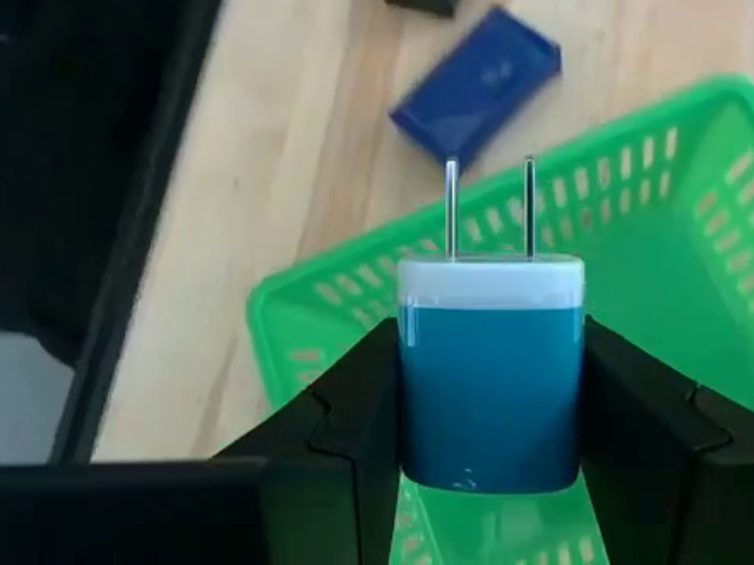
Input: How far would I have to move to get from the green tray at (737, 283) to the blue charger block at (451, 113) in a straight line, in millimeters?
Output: ~120 mm
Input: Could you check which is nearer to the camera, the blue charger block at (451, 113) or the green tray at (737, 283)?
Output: The green tray
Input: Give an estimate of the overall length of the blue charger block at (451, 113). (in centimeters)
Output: ~6.3 cm
